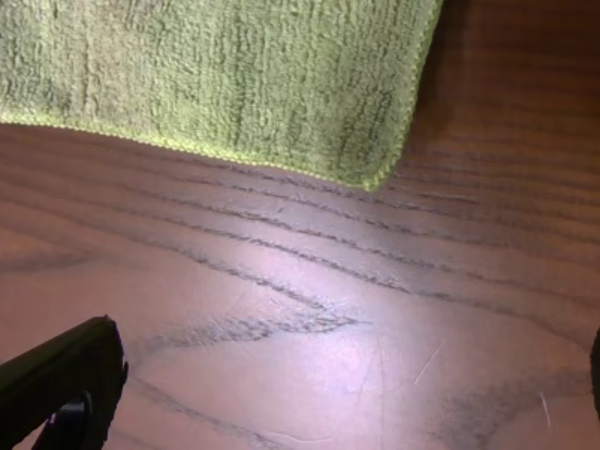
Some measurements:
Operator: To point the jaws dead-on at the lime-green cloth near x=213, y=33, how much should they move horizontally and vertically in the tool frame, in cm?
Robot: 4.6 centimetres left and 4.8 centimetres up.
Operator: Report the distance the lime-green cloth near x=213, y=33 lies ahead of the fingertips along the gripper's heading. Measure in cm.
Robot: About 9.4 centimetres.
